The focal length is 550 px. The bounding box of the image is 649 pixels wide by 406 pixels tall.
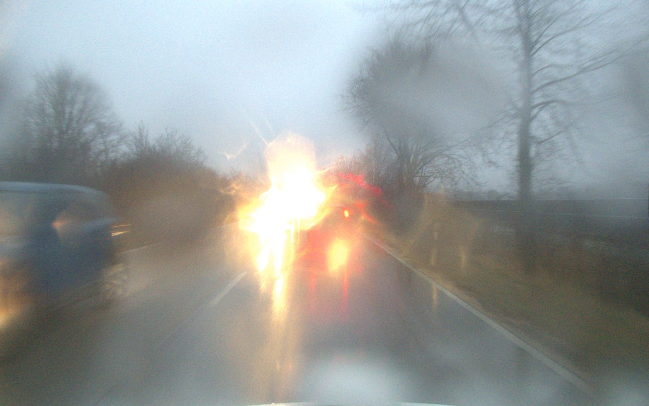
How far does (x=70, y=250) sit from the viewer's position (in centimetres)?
611

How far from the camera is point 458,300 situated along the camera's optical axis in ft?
29.5

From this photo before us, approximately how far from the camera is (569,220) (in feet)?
50.3

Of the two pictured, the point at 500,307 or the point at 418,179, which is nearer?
the point at 500,307

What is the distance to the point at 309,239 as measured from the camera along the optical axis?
18.5m

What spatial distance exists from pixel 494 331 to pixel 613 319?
234 centimetres

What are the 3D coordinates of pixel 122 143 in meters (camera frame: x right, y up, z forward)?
(-11.33, 2.91, 29.77)

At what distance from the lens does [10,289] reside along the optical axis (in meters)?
5.26

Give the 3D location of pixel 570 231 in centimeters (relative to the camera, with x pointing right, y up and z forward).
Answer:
(603, -77, 1367)

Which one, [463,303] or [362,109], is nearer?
[463,303]

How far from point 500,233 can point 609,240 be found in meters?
9.72

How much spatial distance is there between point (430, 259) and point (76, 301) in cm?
932

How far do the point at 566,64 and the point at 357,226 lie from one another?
26.3 ft

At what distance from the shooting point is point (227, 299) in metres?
8.64

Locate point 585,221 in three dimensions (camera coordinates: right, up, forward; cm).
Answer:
(618, -51, 1321)

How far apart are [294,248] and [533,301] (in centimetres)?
1058

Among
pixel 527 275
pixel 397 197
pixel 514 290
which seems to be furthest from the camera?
pixel 397 197

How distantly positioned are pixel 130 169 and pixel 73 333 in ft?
87.4

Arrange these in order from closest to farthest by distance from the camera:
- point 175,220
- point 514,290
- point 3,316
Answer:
point 3,316
point 514,290
point 175,220

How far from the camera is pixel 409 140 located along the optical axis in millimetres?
30562

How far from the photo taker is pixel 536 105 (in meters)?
13.8

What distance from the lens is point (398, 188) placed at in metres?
36.6

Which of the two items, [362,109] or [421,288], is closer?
[421,288]
